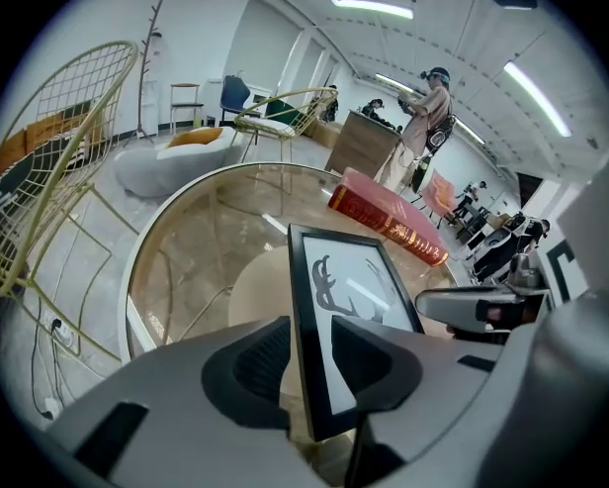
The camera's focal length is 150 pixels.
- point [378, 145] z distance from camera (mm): 1002
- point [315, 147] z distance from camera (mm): 2714
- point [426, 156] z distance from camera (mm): 1030
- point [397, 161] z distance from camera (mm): 1146
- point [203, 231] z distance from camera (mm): 237
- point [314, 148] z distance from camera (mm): 2634
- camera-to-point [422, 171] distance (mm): 1131
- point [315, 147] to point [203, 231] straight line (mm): 3168
